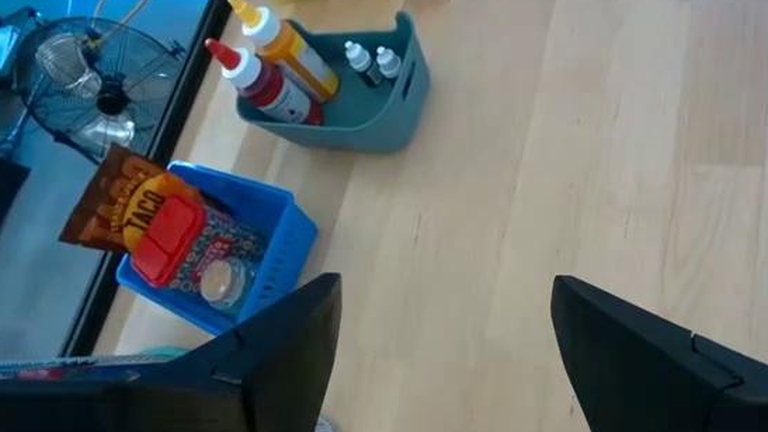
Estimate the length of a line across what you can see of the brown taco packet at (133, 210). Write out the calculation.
True span ≈ 7.3 cm
Edges: (111, 250), (159, 167)
Span in the image = sqrt((159 - 111)^2 + (250 - 167)^2) = 96 px
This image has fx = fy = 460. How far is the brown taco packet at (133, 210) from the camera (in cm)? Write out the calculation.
Depth = focal length * true span / span in the image = 460 * 7.3 / 96 = 35.0 cm
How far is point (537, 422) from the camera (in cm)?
26.8
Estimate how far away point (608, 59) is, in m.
0.32
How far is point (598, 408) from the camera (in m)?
0.09
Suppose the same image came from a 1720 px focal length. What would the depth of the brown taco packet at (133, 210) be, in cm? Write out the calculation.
Depth = focal length * true span / span in the image = 1720 * 7.3 / 96 = 130.8 cm
